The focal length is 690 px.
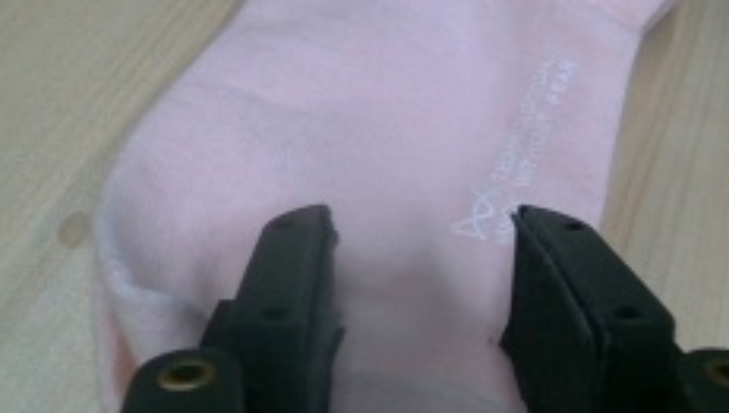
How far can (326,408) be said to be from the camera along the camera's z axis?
0.266ft

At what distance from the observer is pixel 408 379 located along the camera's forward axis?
93 millimetres

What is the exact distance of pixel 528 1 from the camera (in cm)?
14.3

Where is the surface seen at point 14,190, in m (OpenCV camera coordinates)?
(-0.058, -0.003, 0.112)

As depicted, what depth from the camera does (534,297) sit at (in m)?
0.088

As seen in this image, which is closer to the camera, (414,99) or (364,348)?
(364,348)

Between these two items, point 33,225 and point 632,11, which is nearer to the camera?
point 33,225

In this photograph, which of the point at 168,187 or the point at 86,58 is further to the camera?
the point at 86,58

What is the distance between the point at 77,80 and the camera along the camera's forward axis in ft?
0.411

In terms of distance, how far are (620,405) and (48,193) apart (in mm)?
93

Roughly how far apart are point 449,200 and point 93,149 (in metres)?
0.062

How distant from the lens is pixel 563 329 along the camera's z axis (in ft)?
0.256

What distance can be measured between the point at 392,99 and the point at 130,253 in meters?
0.050

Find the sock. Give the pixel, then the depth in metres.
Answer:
(399, 80), 0.120 metres

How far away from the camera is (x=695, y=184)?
151 millimetres

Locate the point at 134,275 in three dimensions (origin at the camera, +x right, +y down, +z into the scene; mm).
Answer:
(-31, 9, 91)

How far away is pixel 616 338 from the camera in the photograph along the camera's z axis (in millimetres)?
69

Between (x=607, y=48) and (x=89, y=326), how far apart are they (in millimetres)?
112
